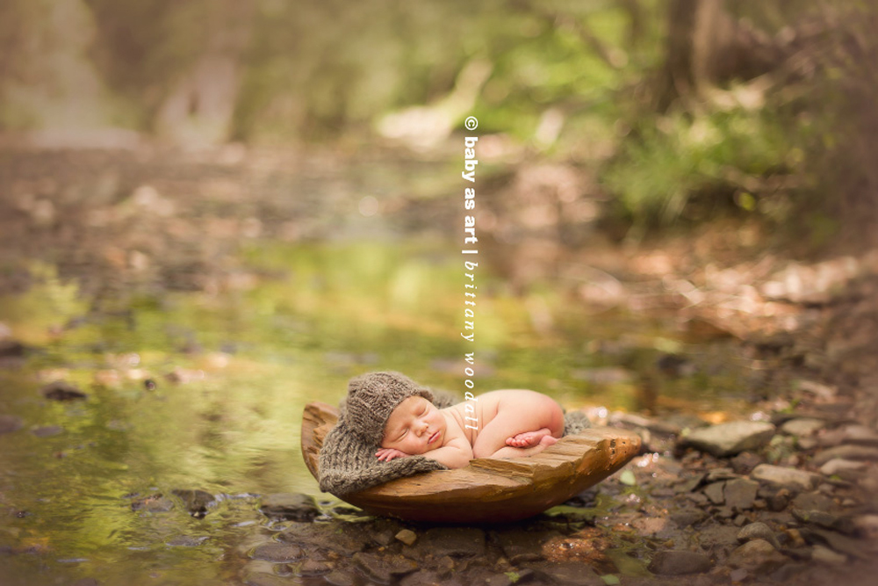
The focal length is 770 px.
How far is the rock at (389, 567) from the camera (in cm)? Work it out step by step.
Edges: (354, 560), (417, 564)
Real size ≈ 16.4 cm
Size in pixels = √((417 − 354)² + (564 − 560)²) = 63 px
Distance from the camera = focal length × real size ÷ size in pixels = 770 × 16.4 ÷ 63 = 200.4 cm
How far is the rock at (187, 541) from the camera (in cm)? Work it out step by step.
Edges: (166, 544), (209, 536)
Real size ≈ 12.0 cm
Size in pixels = √((209 − 166)² + (544 − 536)²) = 44 px
Distance from the camera = focal length × real size ÷ size in pixels = 770 × 12.0 ÷ 44 = 210.0 cm
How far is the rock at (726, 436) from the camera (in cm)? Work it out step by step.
Edges: (683, 445), (773, 424)
Real size ≈ 33.6 cm
Size in pixels = √((773 − 683)² + (445 − 424)²) = 92 px
Distance from the camera = focal length × real size ÷ size in pixels = 770 × 33.6 ÷ 92 = 281.2 cm
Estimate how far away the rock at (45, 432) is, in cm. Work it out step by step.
Edges: (31, 432), (63, 429)
Real size ≈ 11.3 cm
Size in pixels = √((63 − 31)² + (432 − 429)²) = 32 px
Distance from the camera = focal length × real size ÷ size in pixels = 770 × 11.3 ÷ 32 = 271.9 cm
